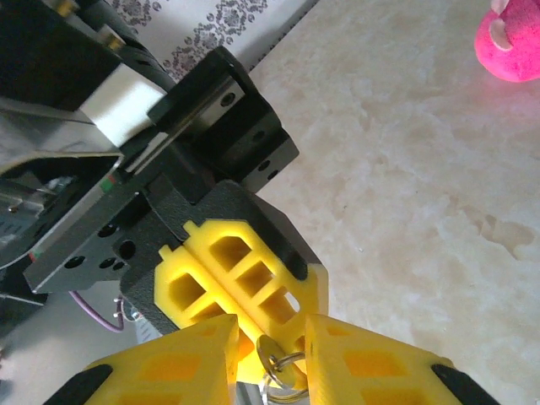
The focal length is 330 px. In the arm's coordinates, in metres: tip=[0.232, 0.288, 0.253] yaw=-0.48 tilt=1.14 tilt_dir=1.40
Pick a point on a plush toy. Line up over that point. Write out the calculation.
Plush toy: at (507, 44)
Spot straight below the gripper: (293, 339)
Error right in the image ≈ 0.141 m
Error up in the image ≈ 0.258 m
Image right, in the arm's axes = (cos(yaw), sin(yaw)) = (cos(-0.48), sin(-0.48)) = (0.887, -0.462)
Image up, in the arm's axes = (-sin(yaw), cos(yaw)) = (0.462, 0.887)
Move = error right · image right + error up · image up = 0.141 · (0.887, -0.462) + 0.258 · (0.462, 0.887) = (0.244, 0.164) m
Target = tip + move = (0.232, 0.288) + (0.244, 0.164) = (0.476, 0.452) m
Distance to move = √(0.244² + 0.164²) = 0.294 m
Lined up before the move (within 0.02 m)? 0.294 ≥ 0.02, so no
